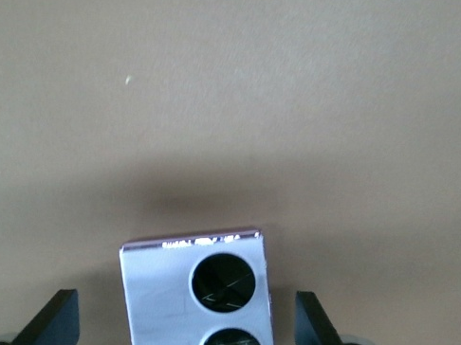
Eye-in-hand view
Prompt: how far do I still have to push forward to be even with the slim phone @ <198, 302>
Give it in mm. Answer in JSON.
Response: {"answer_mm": 21}

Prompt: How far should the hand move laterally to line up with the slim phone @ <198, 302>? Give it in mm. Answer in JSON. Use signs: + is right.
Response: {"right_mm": 4}

